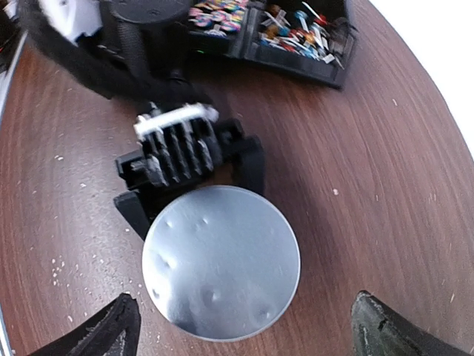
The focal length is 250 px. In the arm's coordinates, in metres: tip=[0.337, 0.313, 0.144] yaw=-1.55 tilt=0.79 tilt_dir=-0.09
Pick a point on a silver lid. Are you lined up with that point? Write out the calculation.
Silver lid: pixel (221, 252)
Where the gripper would land if lowered straight down: (239, 302)
Error right in the picture ~ -0.008 m
Error up in the picture ~ 0.026 m
Picture right, in the arm's axes = (cos(yaw), sin(yaw)) = (cos(-1.55), sin(-1.55)) = (0.021, -1.000)
Picture up, in the arm's axes = (-sin(yaw), cos(yaw)) = (1.000, 0.021)
Move = error right * picture right + error up * picture up = -0.008 * (0.021, -1.000) + 0.026 * (1.000, 0.021) = (0.026, 0.009) m
New position = tip + move = (0.337, 0.313) + (0.026, 0.009) = (0.363, 0.322) m
Distance to move = sqrt(0.026**2 + 0.009**2) = 0.028 m
Lined up (within 0.02 m)? 0.028 >= 0.02, so no
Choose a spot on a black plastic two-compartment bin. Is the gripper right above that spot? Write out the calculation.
Black plastic two-compartment bin: pixel (244, 44)
Where the gripper would land if lowered straight down: (239, 302)
Error right in the picture ~ 0.014 m
Error up in the picture ~ 0.242 m
Picture right, in the arm's axes = (cos(yaw), sin(yaw)) = (cos(-1.55), sin(-1.55)) = (0.021, -1.000)
Picture up, in the arm's axes = (-sin(yaw), cos(yaw)) = (1.000, 0.021)
Move = error right * picture right + error up * picture up = 0.014 * (0.021, -1.000) + 0.242 * (1.000, 0.021) = (0.242, -0.009) m
New position = tip + move = (0.337, 0.313) + (0.242, -0.009) = (0.579, 0.304) m
Distance to move = sqrt(0.242**2 + (-0.009)**2) = 0.242 m
Lined up (within 0.02 m)? 0.242 >= 0.02, so no
